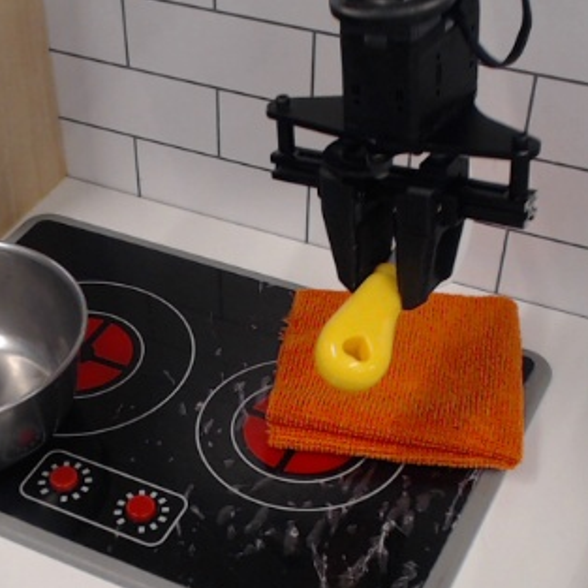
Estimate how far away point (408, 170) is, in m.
0.405
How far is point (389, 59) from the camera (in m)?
0.367
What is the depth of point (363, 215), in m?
0.419
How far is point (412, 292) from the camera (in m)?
0.417
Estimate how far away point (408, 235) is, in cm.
40.1
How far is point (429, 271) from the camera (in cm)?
40.7
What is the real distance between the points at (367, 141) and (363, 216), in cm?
3.7
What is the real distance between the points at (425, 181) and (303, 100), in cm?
6.0
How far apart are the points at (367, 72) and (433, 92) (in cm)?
2.4
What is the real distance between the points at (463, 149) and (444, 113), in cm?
2.4
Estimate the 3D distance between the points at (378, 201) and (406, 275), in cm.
3.3
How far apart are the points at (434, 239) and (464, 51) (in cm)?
6.4
